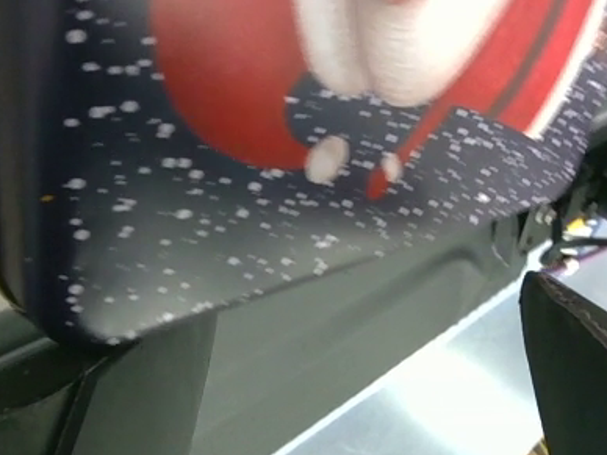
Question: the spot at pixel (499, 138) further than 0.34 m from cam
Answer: no

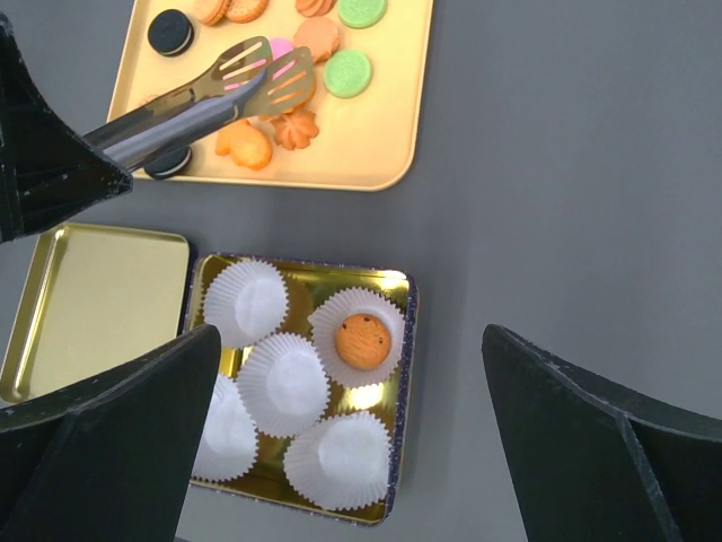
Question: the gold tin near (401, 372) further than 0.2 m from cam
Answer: yes

